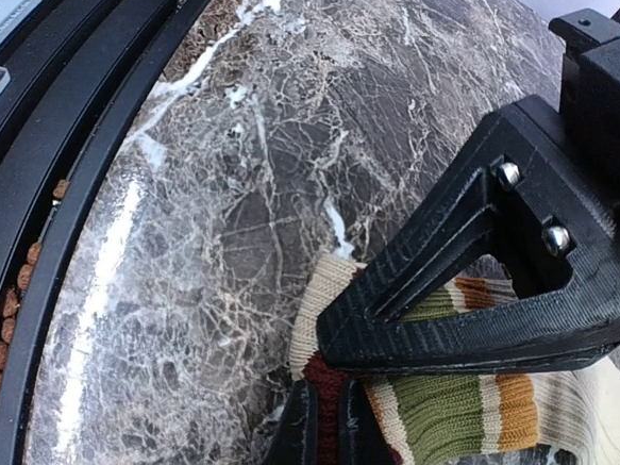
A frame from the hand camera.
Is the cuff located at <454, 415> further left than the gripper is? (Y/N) N.
